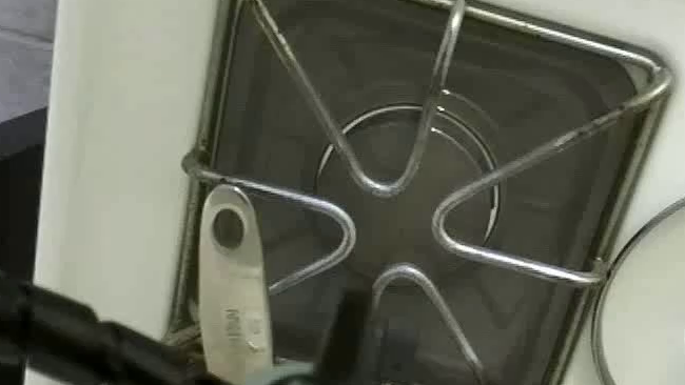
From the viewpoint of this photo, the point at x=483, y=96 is 37 cm away.
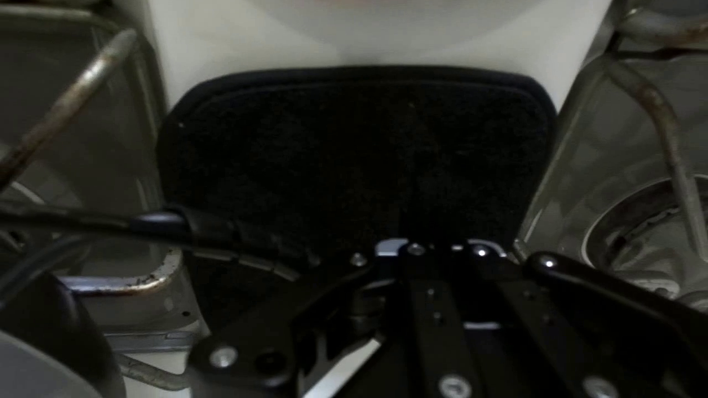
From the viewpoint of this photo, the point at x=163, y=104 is 16 cm away.
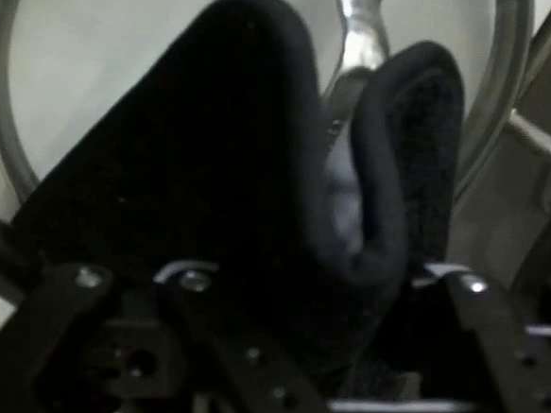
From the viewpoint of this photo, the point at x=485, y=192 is 29 cm away.
